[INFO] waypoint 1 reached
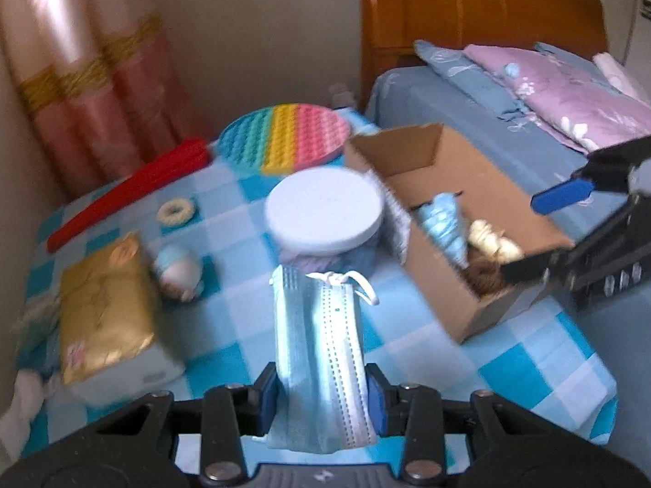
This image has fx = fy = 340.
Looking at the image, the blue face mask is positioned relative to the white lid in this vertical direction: down.
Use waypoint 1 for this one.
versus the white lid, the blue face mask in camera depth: closer
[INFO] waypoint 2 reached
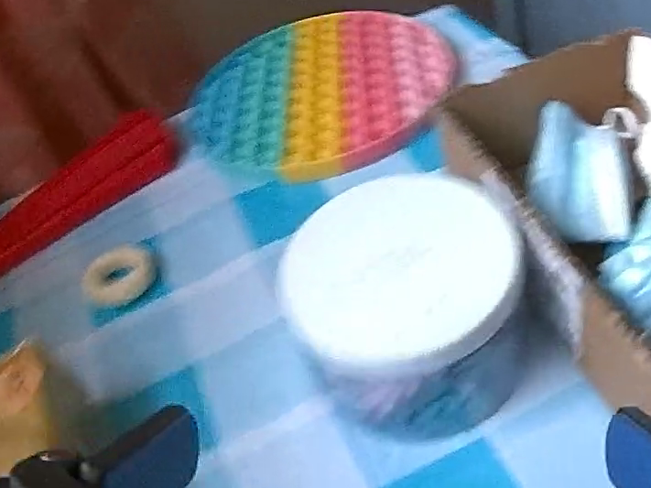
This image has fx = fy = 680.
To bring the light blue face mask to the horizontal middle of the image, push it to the left.
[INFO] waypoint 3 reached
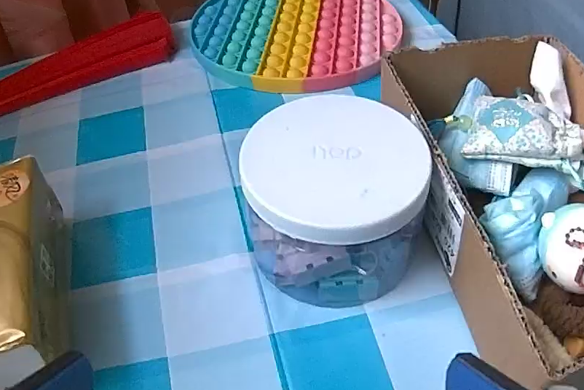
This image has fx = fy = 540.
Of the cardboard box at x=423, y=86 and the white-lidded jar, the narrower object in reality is the white-lidded jar.
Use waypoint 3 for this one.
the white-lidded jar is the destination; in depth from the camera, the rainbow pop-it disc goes closer
